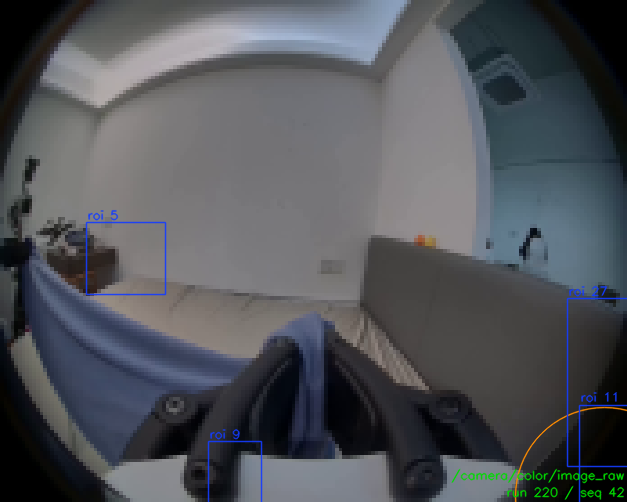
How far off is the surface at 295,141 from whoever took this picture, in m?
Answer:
1.14 m
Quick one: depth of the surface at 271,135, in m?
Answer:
1.11 m
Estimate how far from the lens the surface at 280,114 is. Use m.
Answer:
1.09 m
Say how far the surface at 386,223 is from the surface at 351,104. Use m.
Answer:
0.96 m
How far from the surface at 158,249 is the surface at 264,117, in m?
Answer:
1.29 m
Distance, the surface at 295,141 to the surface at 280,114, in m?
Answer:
0.27 m
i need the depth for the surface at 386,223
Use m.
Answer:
1.14 m
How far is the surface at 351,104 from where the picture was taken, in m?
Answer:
1.12 m
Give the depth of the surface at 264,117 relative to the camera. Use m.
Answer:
1.09 m
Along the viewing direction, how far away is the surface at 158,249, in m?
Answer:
1.13 m
